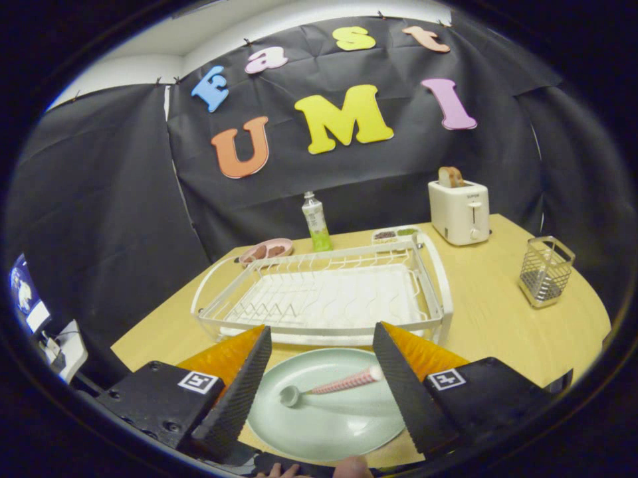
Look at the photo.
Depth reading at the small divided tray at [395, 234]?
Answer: Approximately 66.3 cm.
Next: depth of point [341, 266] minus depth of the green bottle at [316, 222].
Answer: Approximately -8.5 cm.
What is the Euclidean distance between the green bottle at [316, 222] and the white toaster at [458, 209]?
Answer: Approximately 39.4 cm.
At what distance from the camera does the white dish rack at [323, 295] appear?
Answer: Approximately 41.7 cm.
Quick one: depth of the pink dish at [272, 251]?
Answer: Approximately 73.2 cm.
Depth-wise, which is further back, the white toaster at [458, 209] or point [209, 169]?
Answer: Point [209, 169].
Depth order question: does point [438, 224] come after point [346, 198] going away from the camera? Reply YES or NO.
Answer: NO.
